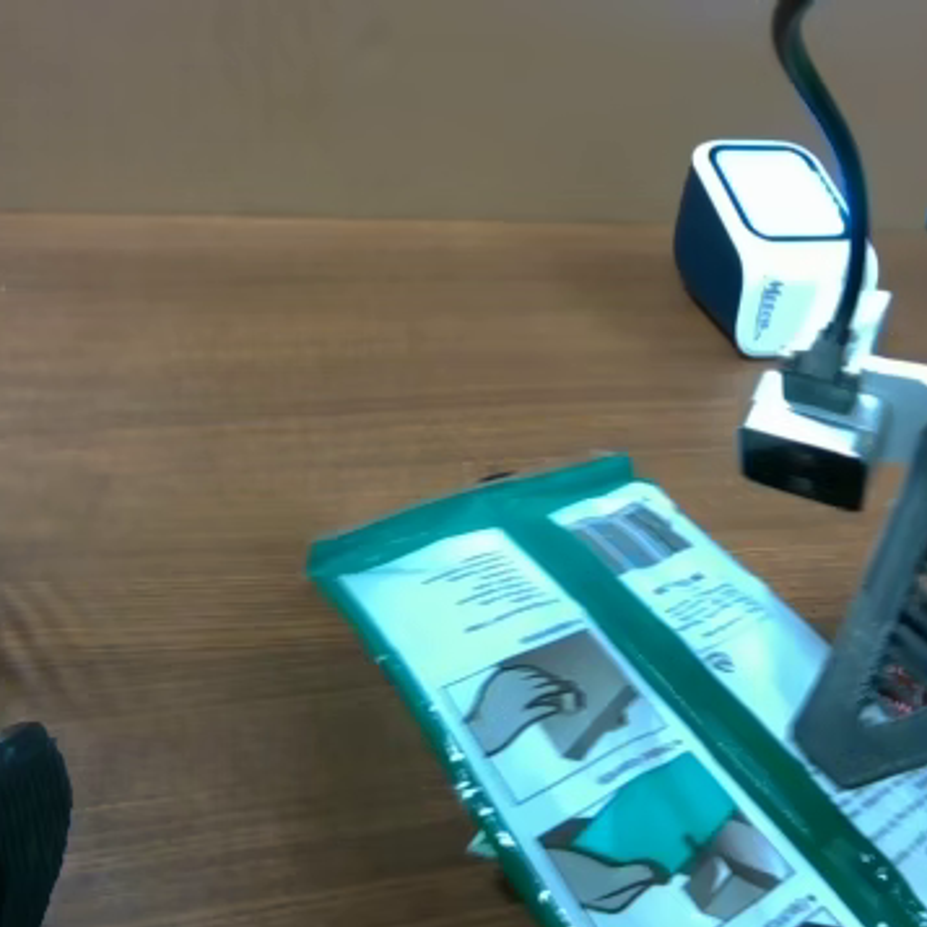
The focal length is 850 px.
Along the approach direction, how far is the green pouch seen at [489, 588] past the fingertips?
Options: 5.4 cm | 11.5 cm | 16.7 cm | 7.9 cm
16.7 cm
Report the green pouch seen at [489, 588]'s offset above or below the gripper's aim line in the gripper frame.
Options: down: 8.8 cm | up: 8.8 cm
down: 8.8 cm
